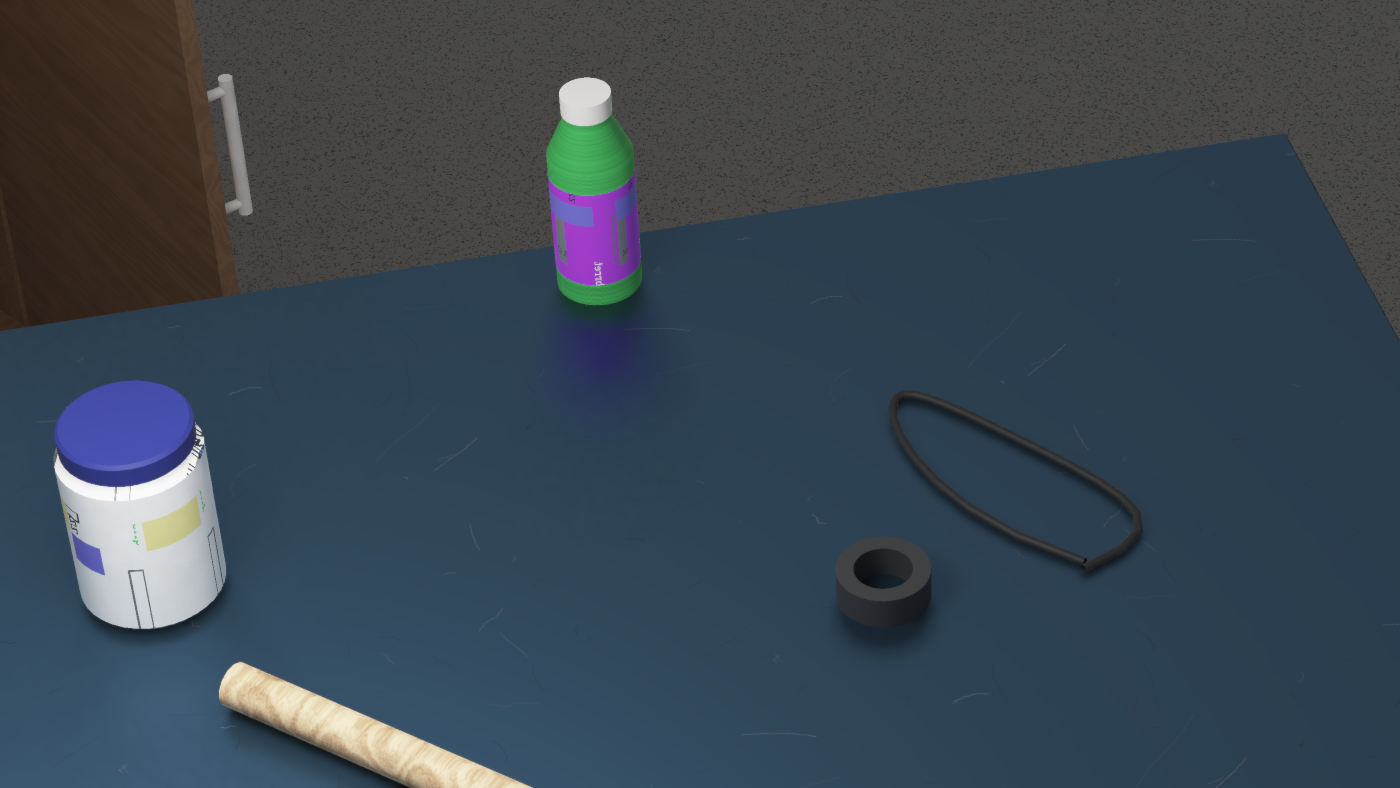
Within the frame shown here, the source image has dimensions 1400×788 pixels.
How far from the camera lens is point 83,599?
1.999 meters

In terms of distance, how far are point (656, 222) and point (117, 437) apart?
1869 mm

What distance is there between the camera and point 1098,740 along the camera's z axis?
189.3 cm

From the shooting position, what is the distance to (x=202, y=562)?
1.976 m

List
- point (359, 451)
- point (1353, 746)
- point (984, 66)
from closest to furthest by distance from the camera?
point (1353, 746) → point (359, 451) → point (984, 66)

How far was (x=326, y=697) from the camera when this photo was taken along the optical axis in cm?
194.4

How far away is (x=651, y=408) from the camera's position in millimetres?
2115

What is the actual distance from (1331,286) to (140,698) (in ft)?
2.425

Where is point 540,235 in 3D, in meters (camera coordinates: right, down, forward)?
(-0.163, -0.162, 3.765)

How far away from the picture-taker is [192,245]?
9.274ft

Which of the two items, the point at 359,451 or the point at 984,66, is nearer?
the point at 359,451

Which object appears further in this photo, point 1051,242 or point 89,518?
point 1051,242

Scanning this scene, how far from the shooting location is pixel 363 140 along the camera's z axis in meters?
3.908

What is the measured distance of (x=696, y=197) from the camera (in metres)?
3.803

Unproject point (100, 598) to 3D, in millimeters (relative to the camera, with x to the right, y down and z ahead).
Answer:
(-322, 110, 1978)

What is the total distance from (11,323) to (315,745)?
143.6 cm

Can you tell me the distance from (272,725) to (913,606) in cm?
34.4

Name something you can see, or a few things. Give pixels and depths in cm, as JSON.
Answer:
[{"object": "bottle", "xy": [593, 198], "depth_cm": 214.0}]
